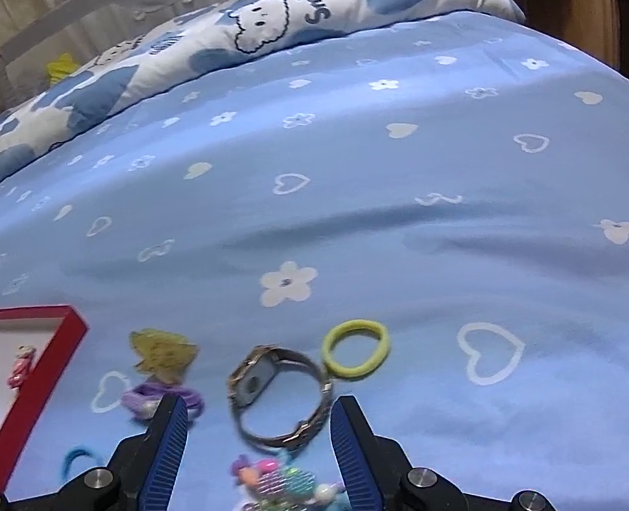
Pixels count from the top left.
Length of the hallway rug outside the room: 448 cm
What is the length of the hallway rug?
448 cm

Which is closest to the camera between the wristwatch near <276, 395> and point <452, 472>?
point <452, 472>

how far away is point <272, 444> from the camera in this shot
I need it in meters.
approx. 0.180 metres

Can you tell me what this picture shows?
A gripper's two dark jaws reach toward a watch, hair ties and other small accessories lying on a blue sheet patterned with hearts and flowers.

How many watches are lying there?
Just one

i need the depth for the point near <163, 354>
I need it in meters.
approx. 0.226 metres

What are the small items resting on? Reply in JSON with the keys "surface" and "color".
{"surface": "bed sheet", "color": "light blue"}

